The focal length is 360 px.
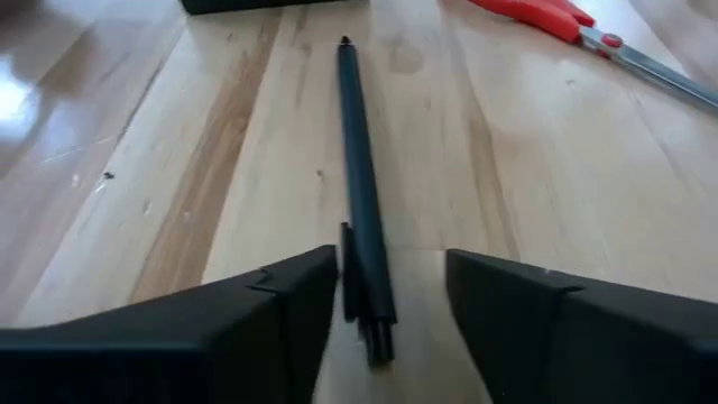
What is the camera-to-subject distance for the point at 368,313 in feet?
0.307

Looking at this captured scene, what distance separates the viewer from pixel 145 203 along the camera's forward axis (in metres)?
0.108

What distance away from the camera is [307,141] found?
12.5 cm

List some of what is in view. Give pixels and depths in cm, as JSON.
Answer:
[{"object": "thin black pen", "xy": [356, 168], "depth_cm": 11.4}]

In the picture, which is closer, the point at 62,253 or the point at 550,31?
the point at 62,253

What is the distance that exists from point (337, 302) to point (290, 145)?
5.7cm

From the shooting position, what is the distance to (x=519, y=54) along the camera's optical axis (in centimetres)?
16.1

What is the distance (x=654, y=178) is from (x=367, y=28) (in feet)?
0.420

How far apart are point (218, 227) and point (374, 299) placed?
0.163ft

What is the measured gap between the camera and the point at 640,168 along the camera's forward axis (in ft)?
0.426

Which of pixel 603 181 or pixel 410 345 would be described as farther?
pixel 603 181

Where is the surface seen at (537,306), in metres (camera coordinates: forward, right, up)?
(0.066, 0.032, -0.018)

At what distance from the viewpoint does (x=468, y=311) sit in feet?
0.295

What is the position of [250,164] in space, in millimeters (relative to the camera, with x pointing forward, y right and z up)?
(119, -36, 13)

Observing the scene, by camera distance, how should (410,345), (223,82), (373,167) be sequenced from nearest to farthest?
(410,345)
(373,167)
(223,82)

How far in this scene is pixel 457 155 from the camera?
12.7cm

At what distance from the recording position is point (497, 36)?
167 mm

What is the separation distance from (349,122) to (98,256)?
0.084 metres
